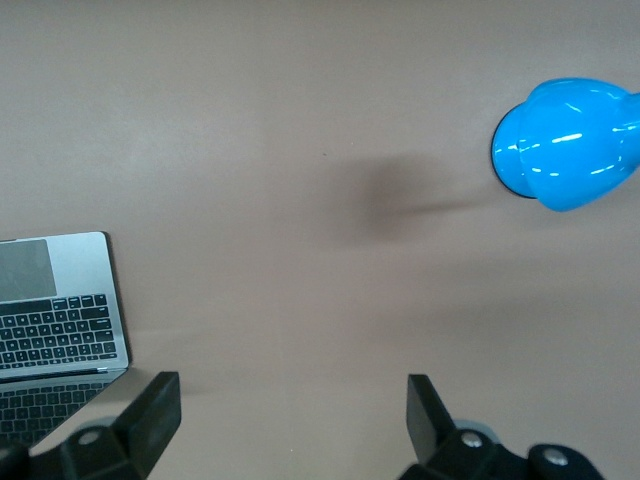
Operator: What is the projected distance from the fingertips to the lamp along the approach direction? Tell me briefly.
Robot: Along the tool axis, the lamp sits beyond the tool tip by 16.7 centimetres.
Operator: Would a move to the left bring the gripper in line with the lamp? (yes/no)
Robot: no
